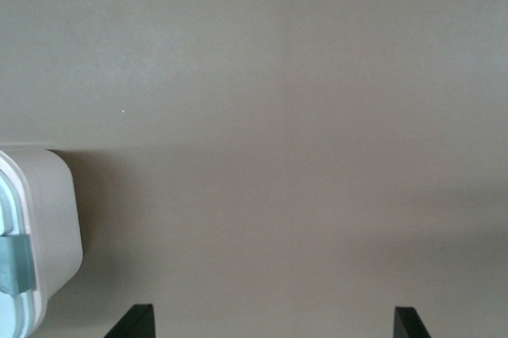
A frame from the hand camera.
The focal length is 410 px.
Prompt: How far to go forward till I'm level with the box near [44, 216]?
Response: 0.310 metres

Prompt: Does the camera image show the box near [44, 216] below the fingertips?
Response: no

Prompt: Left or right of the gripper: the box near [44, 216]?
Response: left

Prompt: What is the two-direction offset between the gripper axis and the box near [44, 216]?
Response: 0.292 metres left, then 0.031 metres down

